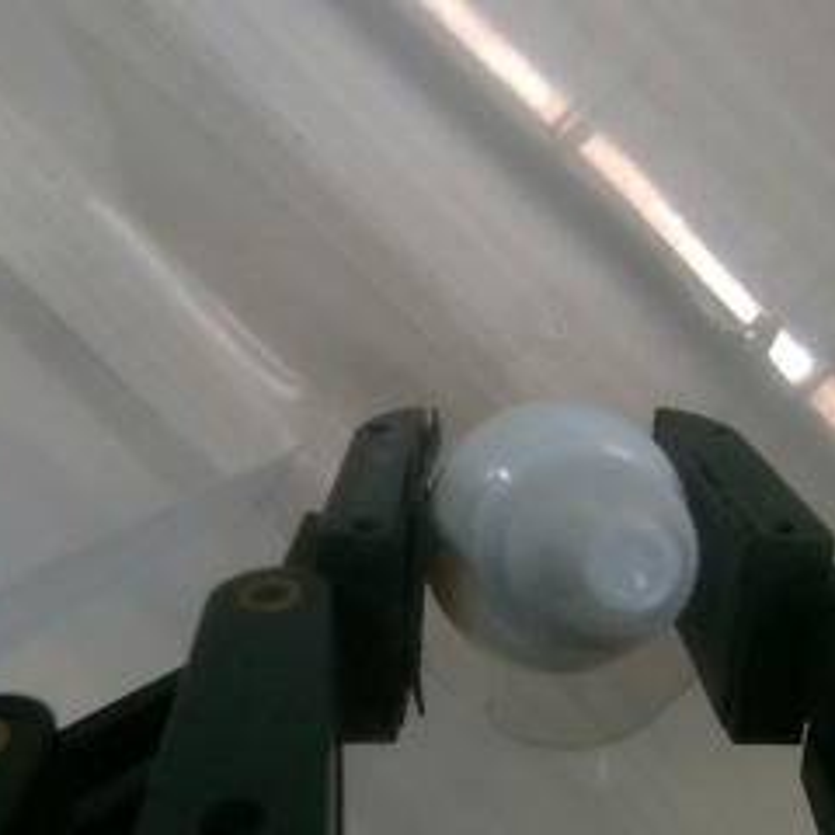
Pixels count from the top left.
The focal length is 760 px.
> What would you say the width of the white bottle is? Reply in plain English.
To grasp the white bottle, the gripper must open about 3 cm.
